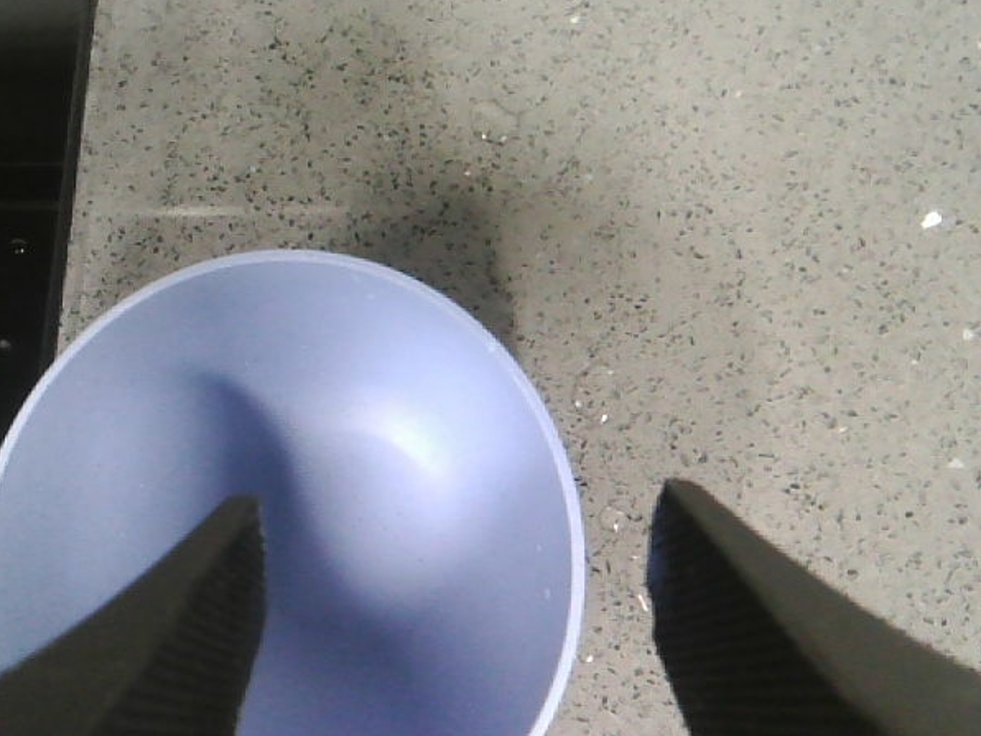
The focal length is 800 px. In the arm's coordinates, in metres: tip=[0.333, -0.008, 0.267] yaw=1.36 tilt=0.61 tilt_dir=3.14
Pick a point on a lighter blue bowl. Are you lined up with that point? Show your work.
Lighter blue bowl: at (311, 382)
Where the gripper would land if lowered vertically: (520, 535)
Error right in the image ≈ -0.066 m
Error up in the image ≈ 0.048 m
Image right, in the arm's axes = (cos(yaw), sin(yaw)) = (cos(1.36), sin(1.36)) = (0.209, 0.978)
Image up, in the arm's axes = (-sin(yaw), cos(yaw)) = (-0.978, 0.209)
Move = error right × image right + error up × image up = -0.066 × (0.209, 0.978) + 0.048 × (-0.978, 0.209) = (-0.061, -0.055) m
Target = tip + move = (0.333, -0.008) + (-0.061, -0.055) = (0.272, -0.063) m
Length of the move = √((-0.061)² + (-0.055)²) = 0.082 m
Lined up (within 0.02 m)? 0.082 ≥ 0.02, so no
